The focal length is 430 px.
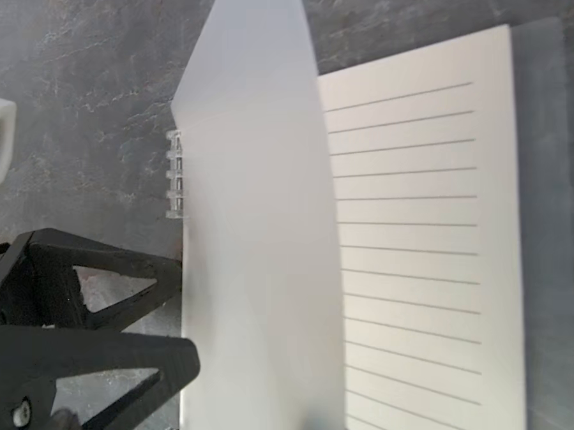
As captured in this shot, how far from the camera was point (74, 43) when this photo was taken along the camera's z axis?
0.296 meters

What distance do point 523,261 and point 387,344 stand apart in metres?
0.049

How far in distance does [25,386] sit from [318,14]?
0.170m

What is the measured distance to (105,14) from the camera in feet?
0.892

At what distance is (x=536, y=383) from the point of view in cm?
14.1

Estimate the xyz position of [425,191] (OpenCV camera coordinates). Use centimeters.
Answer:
(4.4, -0.8, 15.6)

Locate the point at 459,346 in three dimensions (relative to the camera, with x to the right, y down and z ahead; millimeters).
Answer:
(51, 37, 151)

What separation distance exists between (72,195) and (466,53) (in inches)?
10.23

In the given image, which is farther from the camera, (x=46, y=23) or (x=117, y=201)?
(x=46, y=23)

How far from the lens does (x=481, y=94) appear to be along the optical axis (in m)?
0.148

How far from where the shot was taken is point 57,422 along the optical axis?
82 millimetres

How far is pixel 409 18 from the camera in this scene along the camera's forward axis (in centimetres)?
15.9

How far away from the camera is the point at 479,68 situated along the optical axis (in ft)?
0.485

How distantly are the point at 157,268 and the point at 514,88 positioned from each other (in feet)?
0.522

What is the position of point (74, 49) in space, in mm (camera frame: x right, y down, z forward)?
(-162, -119, 296)

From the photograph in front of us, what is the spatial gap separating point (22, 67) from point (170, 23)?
0.726ft

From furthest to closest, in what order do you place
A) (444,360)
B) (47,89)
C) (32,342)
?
(47,89) → (444,360) → (32,342)

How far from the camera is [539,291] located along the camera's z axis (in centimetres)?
14.0

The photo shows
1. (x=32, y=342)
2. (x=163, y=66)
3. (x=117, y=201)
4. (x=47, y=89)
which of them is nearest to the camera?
(x=32, y=342)

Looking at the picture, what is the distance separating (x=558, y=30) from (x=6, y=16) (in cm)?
45.7

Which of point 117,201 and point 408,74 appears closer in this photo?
point 408,74

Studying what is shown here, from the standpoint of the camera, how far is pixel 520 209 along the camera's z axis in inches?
5.62

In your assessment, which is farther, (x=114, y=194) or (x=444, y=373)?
(x=114, y=194)
